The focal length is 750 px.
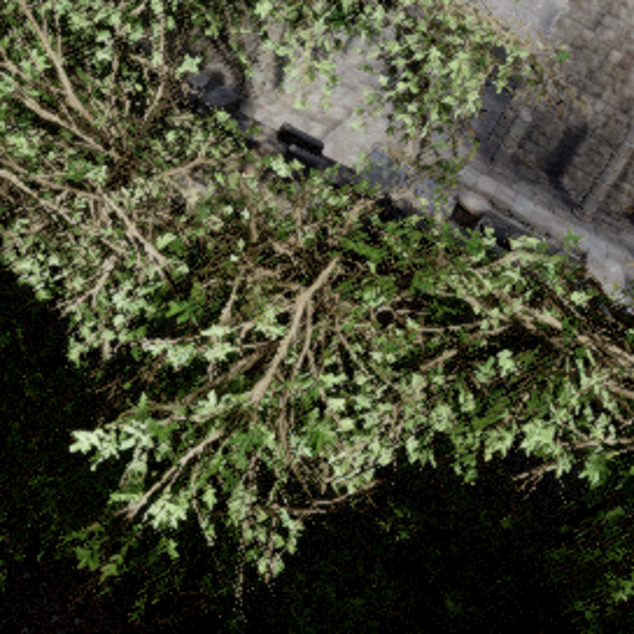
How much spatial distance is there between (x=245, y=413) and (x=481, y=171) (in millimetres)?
24120

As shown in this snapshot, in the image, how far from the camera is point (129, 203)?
189 inches

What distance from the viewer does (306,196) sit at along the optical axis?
171 inches

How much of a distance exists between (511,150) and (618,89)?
4.59 metres

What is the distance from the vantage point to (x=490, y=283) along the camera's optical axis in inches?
162

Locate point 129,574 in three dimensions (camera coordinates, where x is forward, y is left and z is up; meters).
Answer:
(11.54, 2.90, -3.99)

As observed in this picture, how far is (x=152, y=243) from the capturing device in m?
4.80

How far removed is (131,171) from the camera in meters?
4.96

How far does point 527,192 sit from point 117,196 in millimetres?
22969

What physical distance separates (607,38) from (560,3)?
165ft

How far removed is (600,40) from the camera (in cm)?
2579

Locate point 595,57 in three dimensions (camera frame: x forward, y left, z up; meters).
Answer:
(26.06, -9.77, 9.10)

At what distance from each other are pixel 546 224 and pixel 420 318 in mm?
20625

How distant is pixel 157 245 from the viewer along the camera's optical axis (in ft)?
15.6

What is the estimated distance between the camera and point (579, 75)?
1044 inches

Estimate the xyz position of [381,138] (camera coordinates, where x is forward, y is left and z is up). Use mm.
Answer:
(24033, -2067, 5711)

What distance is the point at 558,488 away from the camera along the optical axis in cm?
1117

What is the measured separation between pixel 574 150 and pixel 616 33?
419 cm
